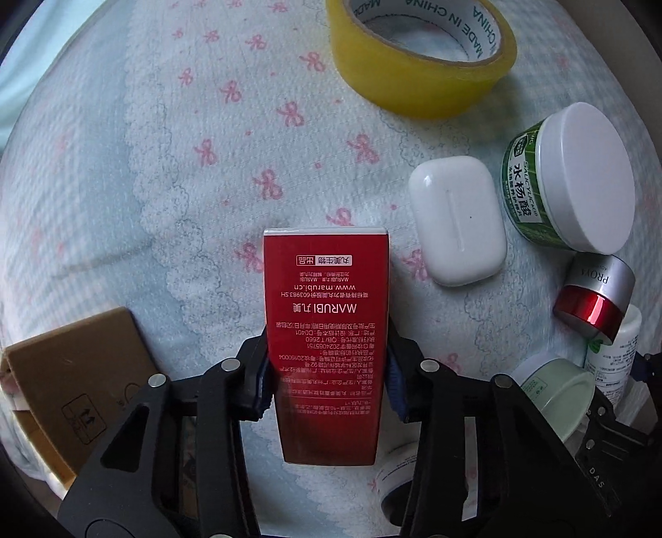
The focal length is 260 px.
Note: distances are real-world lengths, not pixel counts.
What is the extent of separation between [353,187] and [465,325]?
90 mm

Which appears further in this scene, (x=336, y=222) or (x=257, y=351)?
(x=336, y=222)

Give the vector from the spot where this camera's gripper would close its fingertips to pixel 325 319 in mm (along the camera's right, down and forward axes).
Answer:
(-1, -13, -49)

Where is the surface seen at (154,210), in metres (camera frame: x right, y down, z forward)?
(-0.100, -0.024, 0.118)

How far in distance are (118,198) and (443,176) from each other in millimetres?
186

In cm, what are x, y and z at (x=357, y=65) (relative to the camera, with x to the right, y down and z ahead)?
(1.2, -8.7, 9.4)

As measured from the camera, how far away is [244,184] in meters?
0.12

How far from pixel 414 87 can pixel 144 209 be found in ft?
0.51

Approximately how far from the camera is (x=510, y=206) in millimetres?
107

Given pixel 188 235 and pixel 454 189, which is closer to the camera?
pixel 454 189

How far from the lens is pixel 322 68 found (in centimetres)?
11.0

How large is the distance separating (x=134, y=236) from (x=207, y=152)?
0.07 meters

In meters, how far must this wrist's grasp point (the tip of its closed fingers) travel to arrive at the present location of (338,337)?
0.05

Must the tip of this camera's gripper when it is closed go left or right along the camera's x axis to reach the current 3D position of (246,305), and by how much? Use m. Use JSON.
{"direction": "left", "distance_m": 0.041}

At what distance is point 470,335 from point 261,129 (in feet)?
0.49

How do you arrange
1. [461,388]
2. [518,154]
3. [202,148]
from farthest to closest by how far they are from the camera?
[202,148] > [518,154] > [461,388]

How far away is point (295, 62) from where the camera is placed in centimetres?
10.9

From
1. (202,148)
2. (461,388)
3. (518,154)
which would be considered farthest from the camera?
(202,148)

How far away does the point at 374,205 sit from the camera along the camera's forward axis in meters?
0.11

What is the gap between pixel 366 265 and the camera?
0.08 m

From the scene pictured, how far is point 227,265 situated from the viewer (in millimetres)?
119

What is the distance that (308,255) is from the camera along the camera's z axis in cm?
8.1

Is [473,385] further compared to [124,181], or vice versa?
[124,181]

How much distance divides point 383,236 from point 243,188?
73mm

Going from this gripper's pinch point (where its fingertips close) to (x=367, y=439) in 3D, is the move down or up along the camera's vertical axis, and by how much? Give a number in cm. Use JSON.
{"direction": "down", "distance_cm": 4.0}

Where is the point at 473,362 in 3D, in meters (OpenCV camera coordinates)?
(0.079, 0.061, 0.116)

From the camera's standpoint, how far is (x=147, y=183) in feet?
0.38
